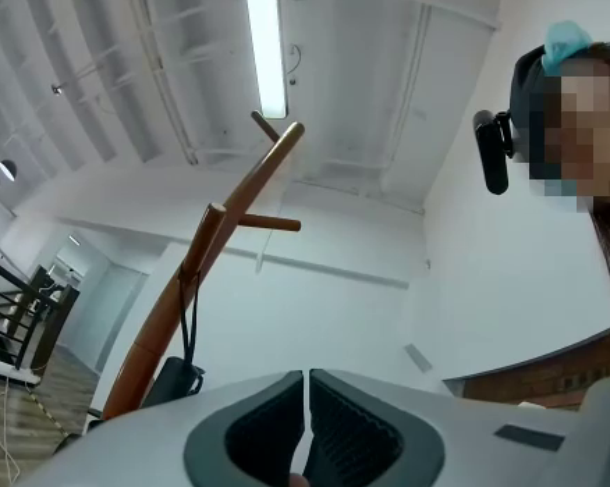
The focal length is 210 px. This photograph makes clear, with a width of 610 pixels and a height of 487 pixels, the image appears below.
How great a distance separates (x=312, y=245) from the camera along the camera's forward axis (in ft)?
5.730

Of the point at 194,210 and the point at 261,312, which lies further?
the point at 194,210

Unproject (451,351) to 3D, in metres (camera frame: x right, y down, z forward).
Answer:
(0.917, 0.637, 1.036)

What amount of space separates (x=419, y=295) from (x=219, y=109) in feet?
8.793

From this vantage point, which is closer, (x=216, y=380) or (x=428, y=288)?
(x=216, y=380)

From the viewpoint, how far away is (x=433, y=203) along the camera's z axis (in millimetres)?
1771

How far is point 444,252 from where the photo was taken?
143.6 cm

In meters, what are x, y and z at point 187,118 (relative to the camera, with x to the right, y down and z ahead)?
(-1.391, -1.549, 2.201)

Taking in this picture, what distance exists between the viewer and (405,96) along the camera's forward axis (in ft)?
4.523

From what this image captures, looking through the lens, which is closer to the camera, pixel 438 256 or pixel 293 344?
pixel 293 344

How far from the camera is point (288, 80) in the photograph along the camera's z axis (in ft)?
5.567

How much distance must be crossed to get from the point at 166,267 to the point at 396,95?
2456 mm

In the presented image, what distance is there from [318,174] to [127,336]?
7.707ft

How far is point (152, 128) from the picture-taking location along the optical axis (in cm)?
242.4

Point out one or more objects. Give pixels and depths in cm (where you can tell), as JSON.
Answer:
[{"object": "rack", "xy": [177, 284], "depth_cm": 19.4}, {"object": "umbrella", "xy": [174, 380]}]

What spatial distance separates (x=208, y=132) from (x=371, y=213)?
2121mm

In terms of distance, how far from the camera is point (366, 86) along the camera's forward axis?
1.576m

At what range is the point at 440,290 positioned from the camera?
137.8 cm
